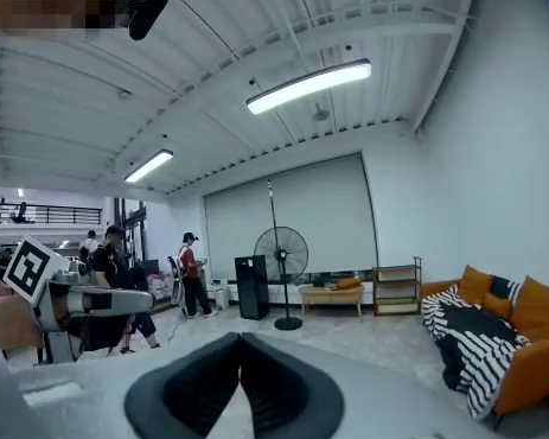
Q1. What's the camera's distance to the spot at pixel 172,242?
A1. About 4.34m.

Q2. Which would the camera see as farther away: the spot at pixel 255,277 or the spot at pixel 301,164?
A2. The spot at pixel 301,164.

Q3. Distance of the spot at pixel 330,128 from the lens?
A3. About 2.97m.

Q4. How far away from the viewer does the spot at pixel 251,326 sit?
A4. About 2.39m.

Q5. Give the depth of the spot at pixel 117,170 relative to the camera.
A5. About 2.50m.

